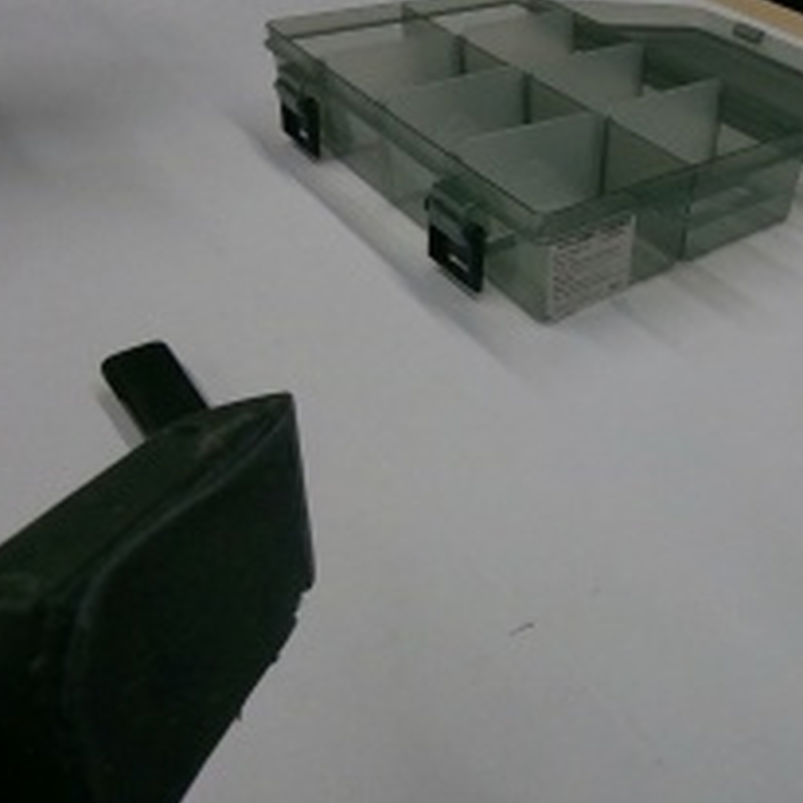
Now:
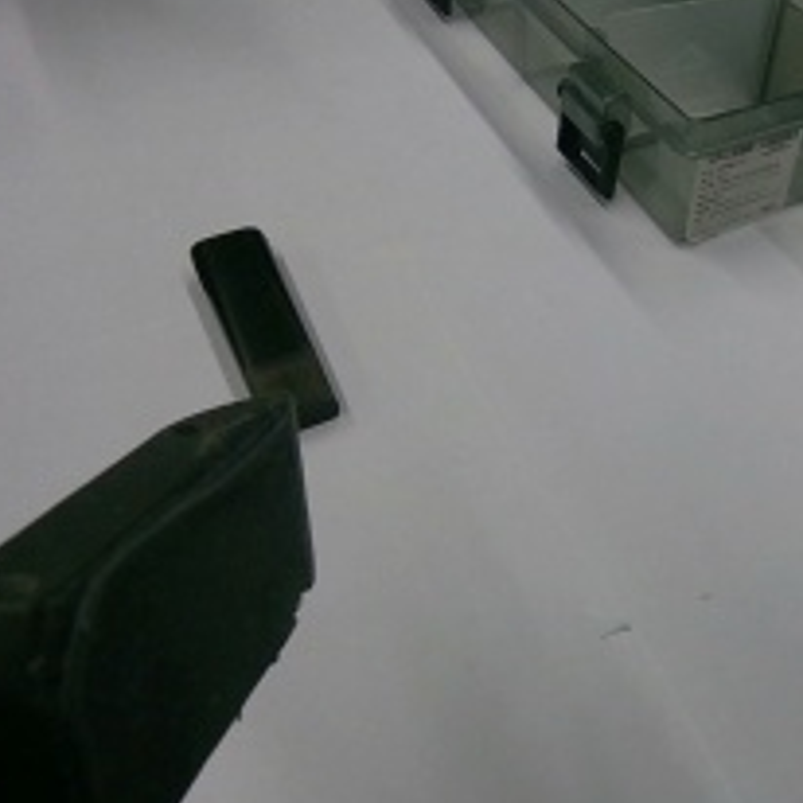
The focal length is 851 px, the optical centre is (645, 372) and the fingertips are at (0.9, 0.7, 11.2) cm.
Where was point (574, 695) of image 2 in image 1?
[491, 684]
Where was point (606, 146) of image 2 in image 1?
[469, 245]
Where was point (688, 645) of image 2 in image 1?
[585, 634]
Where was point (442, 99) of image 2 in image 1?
[320, 226]
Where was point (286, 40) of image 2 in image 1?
[169, 189]
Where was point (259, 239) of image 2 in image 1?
[165, 350]
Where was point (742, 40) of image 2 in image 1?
[577, 153]
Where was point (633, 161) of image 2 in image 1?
[496, 261]
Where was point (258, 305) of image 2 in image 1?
[171, 404]
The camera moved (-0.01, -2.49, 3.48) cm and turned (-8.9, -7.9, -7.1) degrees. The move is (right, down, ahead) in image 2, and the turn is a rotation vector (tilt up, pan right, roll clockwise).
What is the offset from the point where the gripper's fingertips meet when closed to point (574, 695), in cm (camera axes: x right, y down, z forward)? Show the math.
Same point in image 1: (491, 684)
Lens distortion: small
Without the rotation = (491, 684) rotated by (8.9, 7.9, 7.1) degrees = (587, 524)
Disparity in y = 524 - 695 = -171 px
Pixels from centre = 524 - 372 = 152 px
Depth = (focal length · move down - pixels from centre · move ahead) / disparity = (851 · (-2.49) - 152 · 3.48) / (-171) = (-2118.99 - 528.96) / (-171) = -2647.95 / (-171) = 15.5 cm
Right of the camera = (x - centre x) · depth / focal length = (574 - 645) · 15.5 / 851 = -1.3 cm
Down from the camera = (y - centre y) · depth / focal length = (695 - 372) · 15.5 / 851 = 5.9 cm
Offset = (right, down, depth) - fingertips = (-1.3, 5.9, 15.5) - (0.9, 0.7, 11.2) = (-2.2, 5.2, 4.3) cm
Between the fingers? no
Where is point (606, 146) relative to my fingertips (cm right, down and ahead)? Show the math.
Same point in image 1: (469, 245)
Lens distortion: small
Without the rotation = (469, 245) rotated by (8.9, 7.9, 7.1) degrees = (610, 95)
Disparity in y = 95 - 146 = -51 px
Pixels from centre = 95 - 372 = -277 px
Depth = (focal length · move down - pixels from centre · move ahead) / disparity = (851 · (-2.49) - (-277) · 3.48) / (-51) = (-2118.99 - (-963.96)) / (-51) = -1155.03 / (-51) = 22.6 cm
Right of the camera = (x - centre x) · depth / focal length = (606 - 645) · 22.6 / 851 = -1.0 cm
Down from the camera = (y - centre y) · depth / focal length = (146 - 372) · 22.6 / 851 = -6.0 cm
Offset = (right, down, depth) - fingertips = (-1.0, -6.0, 22.6) - (0.9, 0.7, 11.2) = (-1.9, -6.7, 11.4) cm
Between the fingers? no
